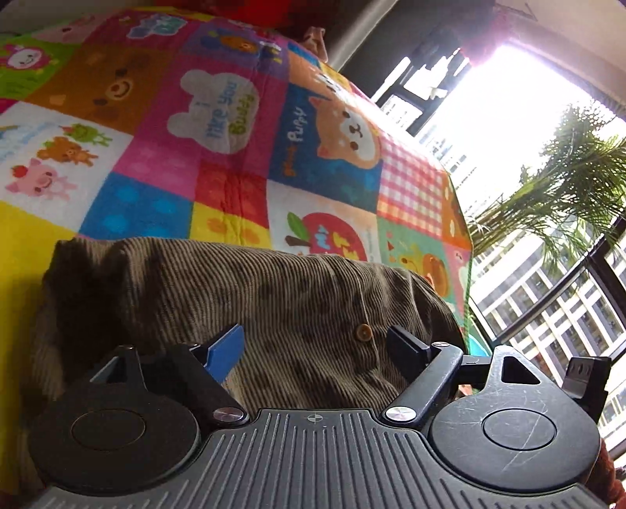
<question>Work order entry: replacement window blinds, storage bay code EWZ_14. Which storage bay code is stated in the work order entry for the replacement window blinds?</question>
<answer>EWZ_14</answer>
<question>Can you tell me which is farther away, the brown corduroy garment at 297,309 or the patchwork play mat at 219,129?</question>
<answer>The patchwork play mat.</answer>
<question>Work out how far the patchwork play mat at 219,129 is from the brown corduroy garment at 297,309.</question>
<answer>32 centimeters.</answer>
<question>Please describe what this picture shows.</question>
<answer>The picture shows a dark gripper in front of a brown ribbed garment lying on a colourful mat printed with cartoon animals, with a plant and bright windows to the right.</answer>
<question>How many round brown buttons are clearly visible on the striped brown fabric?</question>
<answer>One button.</answer>
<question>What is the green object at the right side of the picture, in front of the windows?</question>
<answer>It is a plant with long, narrow green leaves.</answer>
